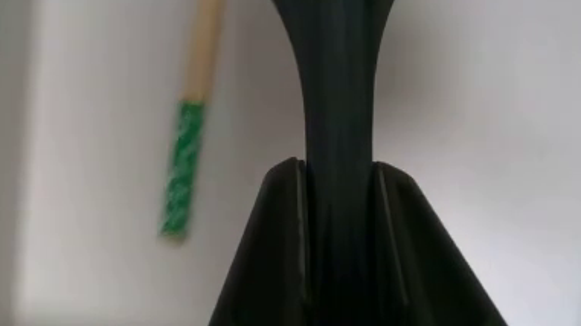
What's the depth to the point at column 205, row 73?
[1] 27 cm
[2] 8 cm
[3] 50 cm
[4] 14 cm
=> 1
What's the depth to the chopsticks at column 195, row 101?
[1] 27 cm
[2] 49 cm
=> 1
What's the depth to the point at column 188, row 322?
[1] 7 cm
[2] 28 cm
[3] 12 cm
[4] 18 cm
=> 2
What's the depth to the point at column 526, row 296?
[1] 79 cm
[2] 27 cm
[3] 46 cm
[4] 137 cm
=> 2
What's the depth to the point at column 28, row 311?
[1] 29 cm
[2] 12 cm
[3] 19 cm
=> 1
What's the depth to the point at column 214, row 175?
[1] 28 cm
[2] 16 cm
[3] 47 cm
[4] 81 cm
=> 1
